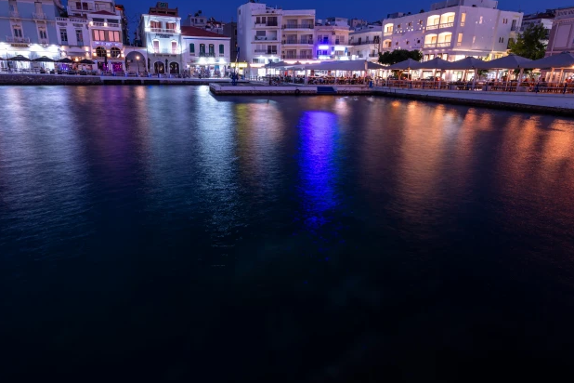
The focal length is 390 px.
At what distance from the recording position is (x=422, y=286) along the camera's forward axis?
228 inches

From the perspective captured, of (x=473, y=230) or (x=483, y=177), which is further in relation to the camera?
(x=483, y=177)

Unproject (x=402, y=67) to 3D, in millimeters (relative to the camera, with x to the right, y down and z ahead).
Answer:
(10904, -11725, 37062)

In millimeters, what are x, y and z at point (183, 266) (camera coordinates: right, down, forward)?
(-1644, 1185, 6072)

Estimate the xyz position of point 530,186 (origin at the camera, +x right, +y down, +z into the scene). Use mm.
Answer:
(6491, -136, 10590)

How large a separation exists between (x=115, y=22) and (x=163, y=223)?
54867 mm

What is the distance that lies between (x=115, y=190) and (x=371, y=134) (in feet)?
39.6

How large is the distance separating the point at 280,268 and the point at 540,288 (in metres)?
3.83

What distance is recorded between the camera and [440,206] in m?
8.91

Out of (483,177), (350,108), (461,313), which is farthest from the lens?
(350,108)

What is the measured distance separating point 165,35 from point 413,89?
120 ft

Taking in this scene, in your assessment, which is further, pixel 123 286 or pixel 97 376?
pixel 123 286

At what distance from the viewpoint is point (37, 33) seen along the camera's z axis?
48.6 m

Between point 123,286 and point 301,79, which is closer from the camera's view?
point 123,286

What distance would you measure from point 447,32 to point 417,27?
566 centimetres

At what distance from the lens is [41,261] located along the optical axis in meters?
5.99

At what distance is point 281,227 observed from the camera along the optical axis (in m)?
7.58

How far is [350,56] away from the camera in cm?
6306

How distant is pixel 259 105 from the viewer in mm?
29533

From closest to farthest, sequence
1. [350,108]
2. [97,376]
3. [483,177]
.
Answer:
[97,376]
[483,177]
[350,108]

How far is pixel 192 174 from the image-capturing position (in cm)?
1073

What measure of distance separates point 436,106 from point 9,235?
102ft

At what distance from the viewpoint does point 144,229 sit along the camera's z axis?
23.9ft
